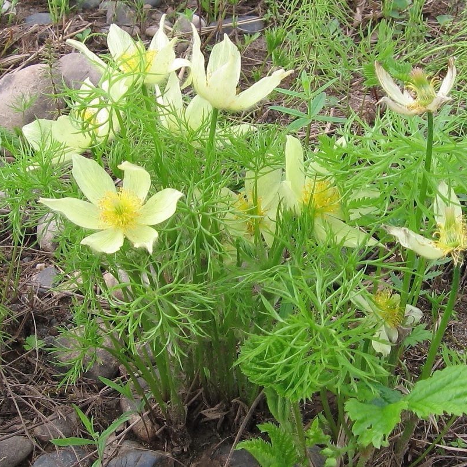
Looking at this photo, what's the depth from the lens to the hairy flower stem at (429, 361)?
863 millimetres
